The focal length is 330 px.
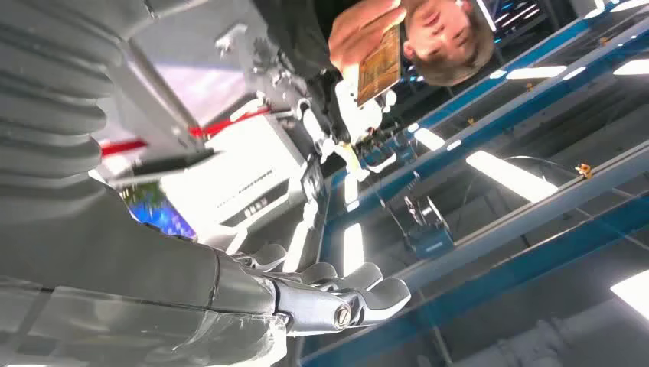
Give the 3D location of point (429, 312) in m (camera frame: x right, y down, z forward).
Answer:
(0.682, 0.806, 2.113)

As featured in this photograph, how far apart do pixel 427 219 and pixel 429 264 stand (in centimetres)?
35.7

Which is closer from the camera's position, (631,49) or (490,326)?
(490,326)

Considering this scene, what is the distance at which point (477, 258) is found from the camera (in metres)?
2.25

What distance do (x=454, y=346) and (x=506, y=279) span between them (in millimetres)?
513

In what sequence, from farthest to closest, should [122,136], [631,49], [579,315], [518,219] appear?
[631,49], [518,219], [579,315], [122,136]

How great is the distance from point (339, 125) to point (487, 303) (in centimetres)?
142.8

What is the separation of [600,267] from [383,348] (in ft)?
4.38

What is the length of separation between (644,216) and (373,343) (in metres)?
1.74

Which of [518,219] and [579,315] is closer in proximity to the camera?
[579,315]

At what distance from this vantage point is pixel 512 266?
196.9 cm

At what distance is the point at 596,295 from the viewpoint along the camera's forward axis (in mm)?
1685

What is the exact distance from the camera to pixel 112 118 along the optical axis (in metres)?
1.22

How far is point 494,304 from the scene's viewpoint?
1.98m

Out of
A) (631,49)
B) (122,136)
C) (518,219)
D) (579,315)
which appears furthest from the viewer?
(631,49)

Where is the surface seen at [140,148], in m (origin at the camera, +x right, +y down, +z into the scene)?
(-0.694, -0.147, 1.241)

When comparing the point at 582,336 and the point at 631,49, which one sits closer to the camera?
the point at 582,336

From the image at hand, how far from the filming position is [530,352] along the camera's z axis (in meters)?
1.65

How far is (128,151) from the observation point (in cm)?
123.2

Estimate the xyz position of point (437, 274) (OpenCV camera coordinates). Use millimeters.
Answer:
(793, 612, 2297)

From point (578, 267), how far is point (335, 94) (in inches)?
67.22

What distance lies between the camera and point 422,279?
2.31 meters

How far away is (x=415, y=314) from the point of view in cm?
214.8
